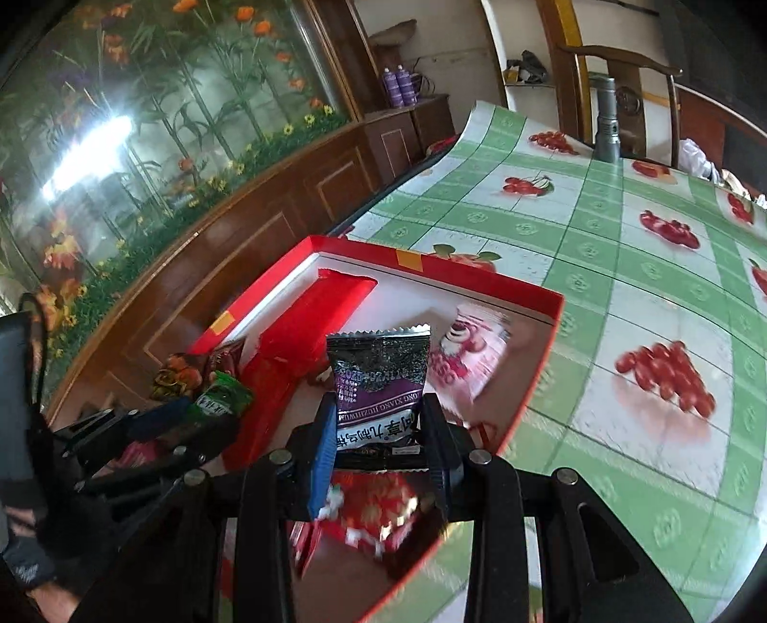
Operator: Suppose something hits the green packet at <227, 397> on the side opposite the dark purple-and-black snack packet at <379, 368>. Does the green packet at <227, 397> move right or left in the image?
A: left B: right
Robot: B
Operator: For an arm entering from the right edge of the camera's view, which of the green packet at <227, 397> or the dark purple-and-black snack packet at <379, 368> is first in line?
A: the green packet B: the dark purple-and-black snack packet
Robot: B
